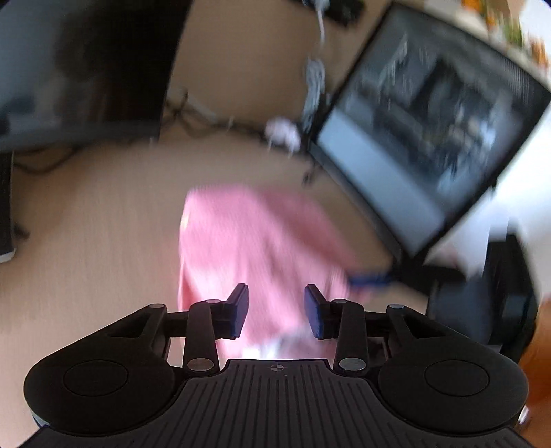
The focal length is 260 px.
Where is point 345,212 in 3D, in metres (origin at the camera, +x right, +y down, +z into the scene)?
(0.130, -0.025, 0.458)

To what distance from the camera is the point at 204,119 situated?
432 millimetres

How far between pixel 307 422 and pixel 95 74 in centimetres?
25.1

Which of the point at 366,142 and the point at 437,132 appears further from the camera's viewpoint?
the point at 366,142

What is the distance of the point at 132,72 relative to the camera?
0.167 metres

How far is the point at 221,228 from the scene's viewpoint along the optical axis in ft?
0.775

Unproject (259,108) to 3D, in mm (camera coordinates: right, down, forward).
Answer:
(-32, -243, 494)

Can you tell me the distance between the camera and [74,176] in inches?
10.21

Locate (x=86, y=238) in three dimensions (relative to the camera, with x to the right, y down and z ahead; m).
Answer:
(-0.201, 0.013, 0.222)

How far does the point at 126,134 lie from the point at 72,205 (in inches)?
4.72

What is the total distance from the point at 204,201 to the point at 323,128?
14.63 inches

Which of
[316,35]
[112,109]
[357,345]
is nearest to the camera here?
[357,345]

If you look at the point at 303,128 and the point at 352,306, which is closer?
the point at 352,306

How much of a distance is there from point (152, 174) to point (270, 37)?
1.042 feet

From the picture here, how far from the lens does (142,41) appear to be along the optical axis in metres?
0.151

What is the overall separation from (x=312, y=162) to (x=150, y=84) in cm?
39.7

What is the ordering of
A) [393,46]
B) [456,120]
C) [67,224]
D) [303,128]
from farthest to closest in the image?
1. [303,128]
2. [393,46]
3. [456,120]
4. [67,224]

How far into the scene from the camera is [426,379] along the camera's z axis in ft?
0.158

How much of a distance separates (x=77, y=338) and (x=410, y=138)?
520 mm

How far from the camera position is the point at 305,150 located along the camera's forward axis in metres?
0.534

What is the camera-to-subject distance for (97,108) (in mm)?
170

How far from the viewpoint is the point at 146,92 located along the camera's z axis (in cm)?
18.9

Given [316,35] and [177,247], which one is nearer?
[177,247]
